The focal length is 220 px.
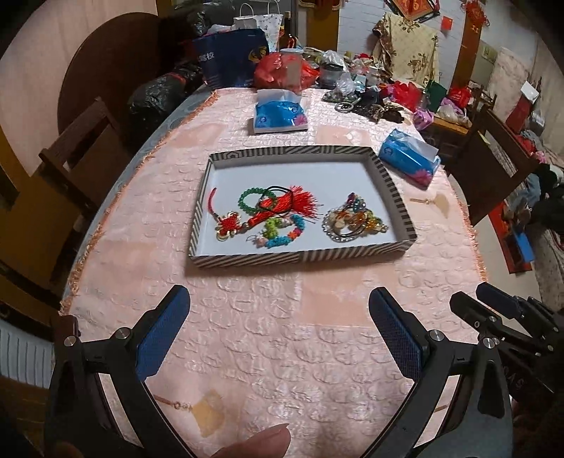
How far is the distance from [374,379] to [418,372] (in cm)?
20.8

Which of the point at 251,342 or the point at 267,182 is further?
the point at 267,182

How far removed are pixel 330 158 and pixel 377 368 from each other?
380mm

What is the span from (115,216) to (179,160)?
196 mm

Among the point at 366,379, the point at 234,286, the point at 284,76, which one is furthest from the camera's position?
the point at 284,76

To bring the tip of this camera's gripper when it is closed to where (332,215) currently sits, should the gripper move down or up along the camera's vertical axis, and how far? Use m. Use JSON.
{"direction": "up", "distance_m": 0.059}

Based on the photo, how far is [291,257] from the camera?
0.280 meters

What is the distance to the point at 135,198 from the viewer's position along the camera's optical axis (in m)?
0.386

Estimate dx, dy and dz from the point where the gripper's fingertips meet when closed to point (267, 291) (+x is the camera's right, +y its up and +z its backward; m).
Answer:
(-0.015, -0.045, -0.148)

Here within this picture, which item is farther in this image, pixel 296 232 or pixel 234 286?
pixel 296 232

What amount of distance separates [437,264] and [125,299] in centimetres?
50.4

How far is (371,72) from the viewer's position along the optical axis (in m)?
0.657

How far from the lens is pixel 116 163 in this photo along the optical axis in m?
0.696

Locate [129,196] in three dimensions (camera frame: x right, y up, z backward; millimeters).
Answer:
(-326, 76, -391)

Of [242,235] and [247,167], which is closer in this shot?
[242,235]

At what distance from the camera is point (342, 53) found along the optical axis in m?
1.904

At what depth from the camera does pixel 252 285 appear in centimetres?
28.4

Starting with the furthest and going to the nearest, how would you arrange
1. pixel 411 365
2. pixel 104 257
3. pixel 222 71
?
pixel 222 71, pixel 104 257, pixel 411 365

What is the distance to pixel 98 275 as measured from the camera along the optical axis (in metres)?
0.287

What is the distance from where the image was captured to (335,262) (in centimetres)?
29.8

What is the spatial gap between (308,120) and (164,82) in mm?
706

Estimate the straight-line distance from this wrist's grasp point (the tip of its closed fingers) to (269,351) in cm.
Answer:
15.2

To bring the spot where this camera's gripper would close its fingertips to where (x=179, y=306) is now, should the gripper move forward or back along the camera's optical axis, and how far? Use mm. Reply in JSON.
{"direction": "back", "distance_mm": 30}

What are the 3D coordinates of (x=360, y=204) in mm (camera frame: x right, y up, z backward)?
(130, 43, -325)

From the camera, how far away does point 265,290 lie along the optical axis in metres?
0.280

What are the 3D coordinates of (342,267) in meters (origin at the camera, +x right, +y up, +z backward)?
(0.089, -0.051, -0.294)

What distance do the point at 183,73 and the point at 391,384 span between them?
51.95 inches
